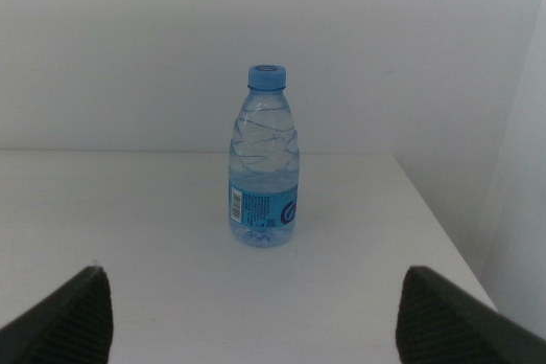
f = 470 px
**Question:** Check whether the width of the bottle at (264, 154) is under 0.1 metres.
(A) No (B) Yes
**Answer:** (B) Yes

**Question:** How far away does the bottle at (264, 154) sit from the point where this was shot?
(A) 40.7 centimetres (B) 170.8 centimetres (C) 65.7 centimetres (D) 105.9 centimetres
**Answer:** (A) 40.7 centimetres

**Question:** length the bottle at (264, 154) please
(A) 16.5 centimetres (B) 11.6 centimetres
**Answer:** (A) 16.5 centimetres

